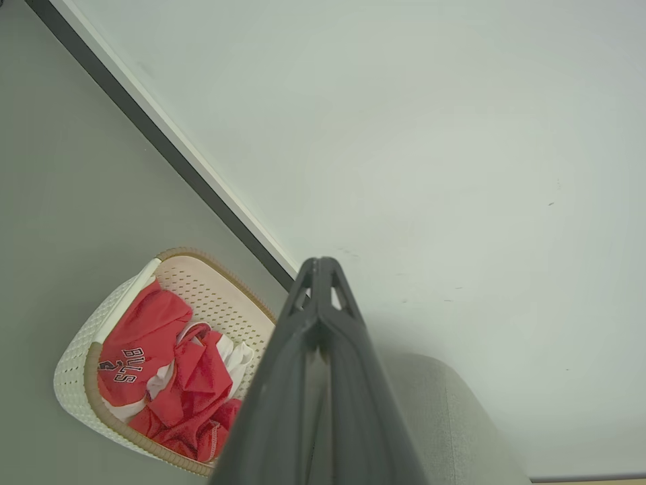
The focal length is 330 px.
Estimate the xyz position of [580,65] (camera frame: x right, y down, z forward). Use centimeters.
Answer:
(34.3, -23.6, 44.0)

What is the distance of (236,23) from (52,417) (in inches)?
22.04

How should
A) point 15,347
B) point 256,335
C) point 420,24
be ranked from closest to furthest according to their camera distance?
point 15,347 → point 420,24 → point 256,335

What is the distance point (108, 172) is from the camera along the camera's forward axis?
51.7 cm

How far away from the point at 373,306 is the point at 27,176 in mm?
655

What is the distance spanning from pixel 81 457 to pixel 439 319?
0.688 meters

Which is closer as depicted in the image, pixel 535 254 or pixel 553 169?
pixel 553 169

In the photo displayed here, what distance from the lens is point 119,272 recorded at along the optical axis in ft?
1.580

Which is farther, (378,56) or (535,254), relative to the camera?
(535,254)

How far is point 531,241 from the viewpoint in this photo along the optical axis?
607 millimetres

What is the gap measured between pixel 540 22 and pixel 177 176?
0.616 meters

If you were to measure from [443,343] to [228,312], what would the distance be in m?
0.556

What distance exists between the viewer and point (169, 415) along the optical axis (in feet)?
1.350

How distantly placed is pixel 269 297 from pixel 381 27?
21.18 inches

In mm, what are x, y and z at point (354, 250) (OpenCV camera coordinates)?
(65, 17, 670)

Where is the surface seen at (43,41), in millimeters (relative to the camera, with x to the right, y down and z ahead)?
(-429, -310, 486)

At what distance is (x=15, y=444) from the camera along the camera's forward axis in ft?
1.051

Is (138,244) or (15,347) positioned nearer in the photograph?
(15,347)

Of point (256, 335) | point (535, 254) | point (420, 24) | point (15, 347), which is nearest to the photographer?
point (15, 347)

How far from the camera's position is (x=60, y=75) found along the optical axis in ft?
1.626

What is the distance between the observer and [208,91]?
525mm

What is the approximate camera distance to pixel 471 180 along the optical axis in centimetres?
55.5

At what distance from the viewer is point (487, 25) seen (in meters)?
0.430
